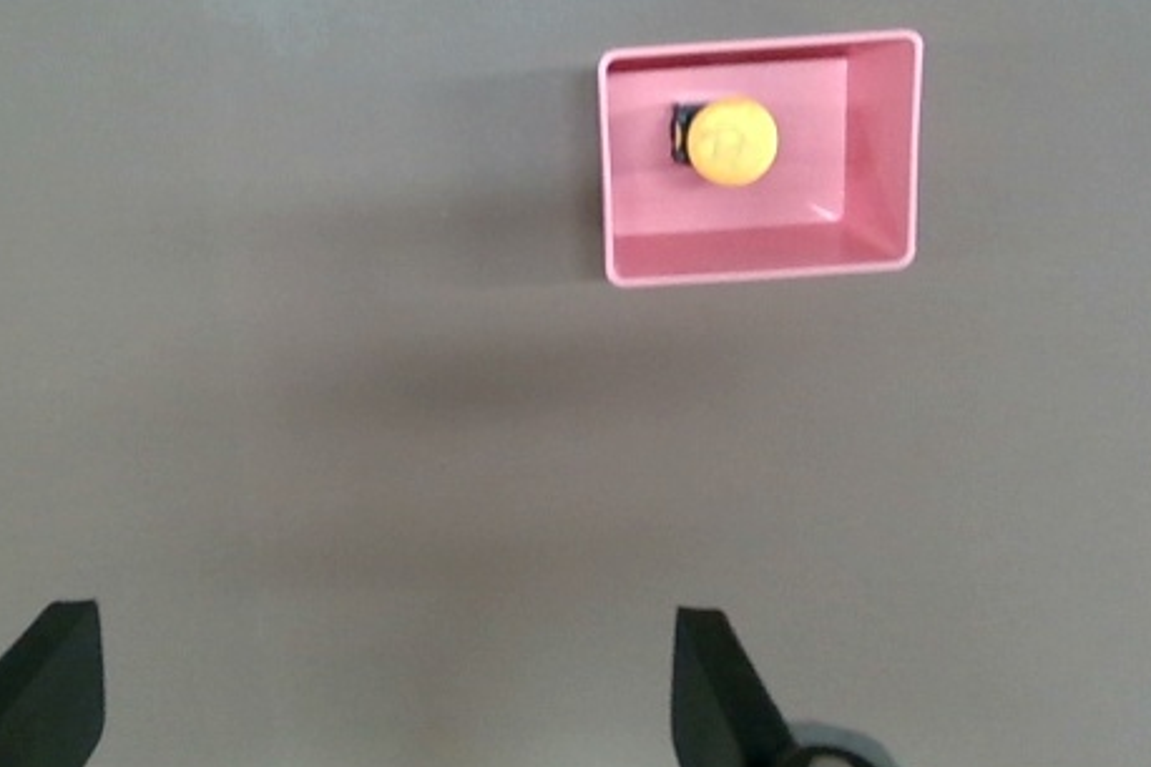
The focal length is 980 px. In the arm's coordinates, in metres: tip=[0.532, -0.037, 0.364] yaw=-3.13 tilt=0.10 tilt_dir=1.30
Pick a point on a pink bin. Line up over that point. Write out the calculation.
Pink bin: at (833, 209)
Spot straight below the gripper: (453, 241)
Offset right in the picture ~ 0.202 m
Offset up in the picture ~ 0.017 m
Picture right, in the arm's axes = (cos(yaw), sin(yaw)) = (cos(-3.13), sin(-3.13)) = (-1.000, -0.012)
Picture up, in the arm's axes = (-sin(yaw), cos(yaw)) = (0.012, -1.000)
Move = offset right * picture right + offset up * picture up = 0.202 * (-1.000, -0.012) + 0.017 * (0.012, -1.000) = (-0.202, -0.019) m
New position = tip + move = (0.532, -0.037) + (-0.202, -0.019) = (0.330, -0.056) m
Length of the move = sqrt((-0.202)**2 + (-0.019)**2) = 0.203 m
Already lined up (within 0.02 m)? 0.203 >= 0.02, so no
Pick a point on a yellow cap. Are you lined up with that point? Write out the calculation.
Yellow cap: at (732, 142)
Spot straight below the gripper: (453, 241)
Offset right in the picture ~ 0.126 m
Offset up in the picture ~ 0.060 m
Picture right, in the arm's axes = (cos(yaw), sin(yaw)) = (cos(-3.13), sin(-3.13)) = (-1.000, -0.012)
Picture up, in the arm's axes = (-sin(yaw), cos(yaw)) = (0.012, -1.000)
Move = offset right * picture right + offset up * picture up = 0.126 * (-1.000, -0.012) + 0.060 * (0.012, -1.000) = (-0.125, -0.062) m
New position = tip + move = (0.532, -0.037) + (-0.125, -0.062) = (0.407, -0.099) m
Length of the move = sqrt((-0.125)**2 + (-0.062)**2) = 0.140 m
Lined up (within 0.02 m)? 0.140 >= 0.02, so no
